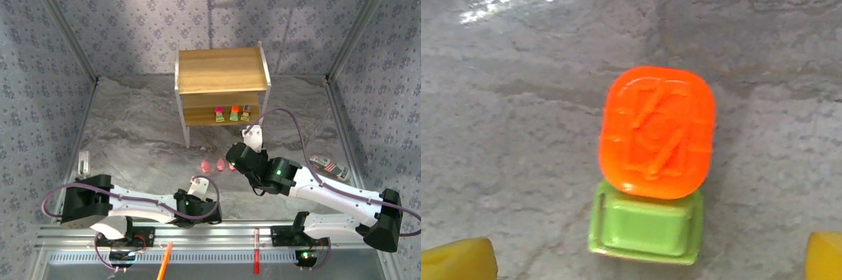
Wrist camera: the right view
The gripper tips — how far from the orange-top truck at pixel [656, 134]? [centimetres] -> 2.8 cm
